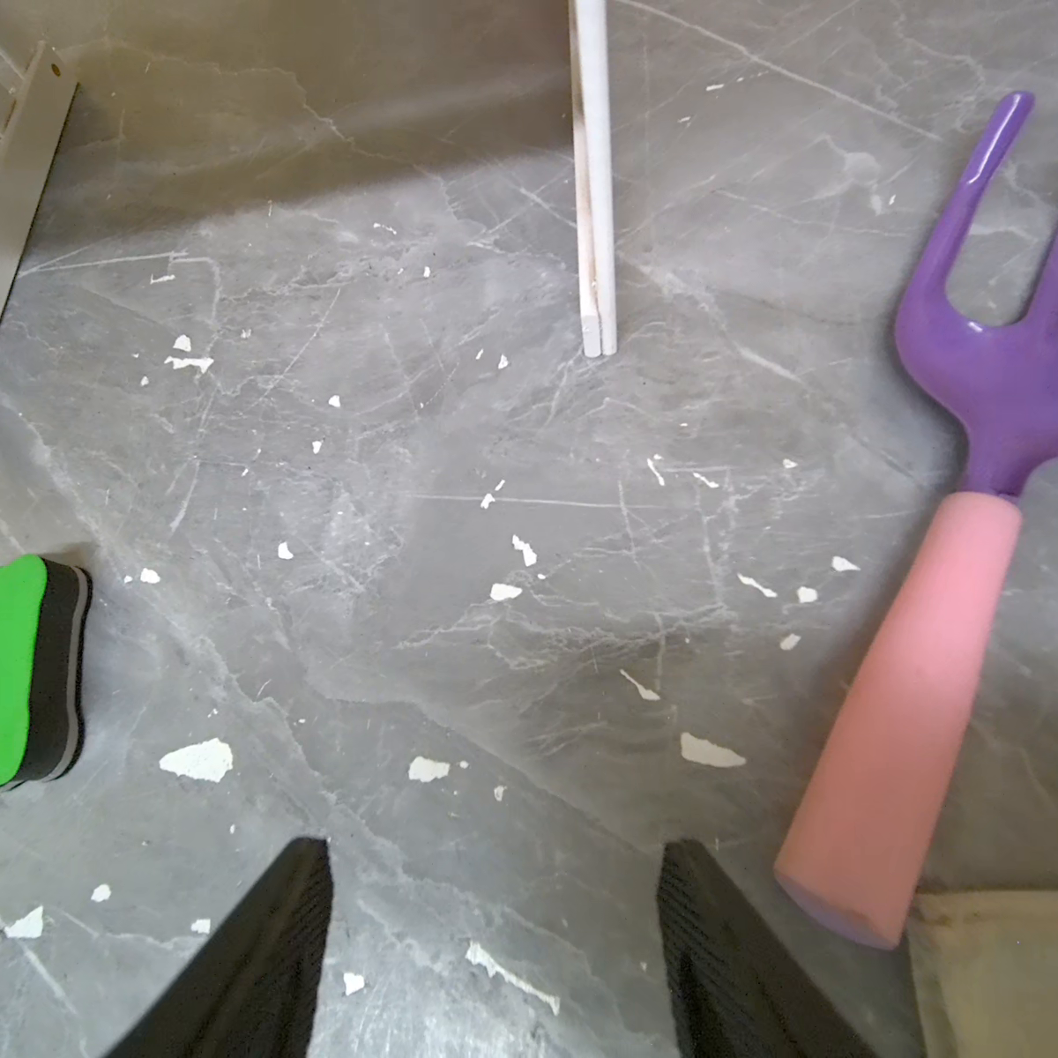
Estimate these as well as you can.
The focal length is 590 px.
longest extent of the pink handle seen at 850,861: 0.10 m.
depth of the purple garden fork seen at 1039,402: 0.16 m.
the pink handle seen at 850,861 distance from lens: 0.13 m.
